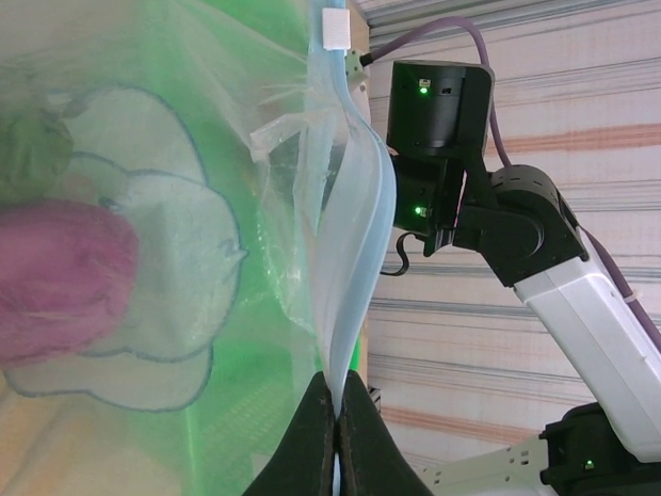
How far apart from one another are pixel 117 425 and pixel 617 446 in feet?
1.21

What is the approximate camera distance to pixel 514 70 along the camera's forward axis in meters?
0.73

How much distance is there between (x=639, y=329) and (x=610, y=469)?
0.362 feet

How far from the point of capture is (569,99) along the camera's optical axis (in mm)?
699

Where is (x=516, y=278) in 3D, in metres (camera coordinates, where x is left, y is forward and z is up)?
(-0.127, 0.283, -0.021)

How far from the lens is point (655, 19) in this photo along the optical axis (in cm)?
64.8

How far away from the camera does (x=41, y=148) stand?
0.24m

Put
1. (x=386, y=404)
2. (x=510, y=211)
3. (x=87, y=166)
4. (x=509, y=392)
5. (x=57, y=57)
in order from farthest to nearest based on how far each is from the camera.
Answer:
(x=386, y=404) > (x=509, y=392) > (x=510, y=211) > (x=87, y=166) > (x=57, y=57)

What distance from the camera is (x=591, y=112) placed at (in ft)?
2.25

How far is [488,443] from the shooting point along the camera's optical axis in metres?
0.77

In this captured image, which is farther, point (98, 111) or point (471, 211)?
point (471, 211)

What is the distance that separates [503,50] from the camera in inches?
29.08

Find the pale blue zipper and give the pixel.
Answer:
[359, 239]

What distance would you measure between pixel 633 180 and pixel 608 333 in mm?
515

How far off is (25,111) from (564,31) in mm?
793

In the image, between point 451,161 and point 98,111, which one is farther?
point 451,161

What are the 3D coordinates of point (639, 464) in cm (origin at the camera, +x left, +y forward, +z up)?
(-22.4, 30.0, -15.7)

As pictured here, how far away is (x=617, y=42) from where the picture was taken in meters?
0.67
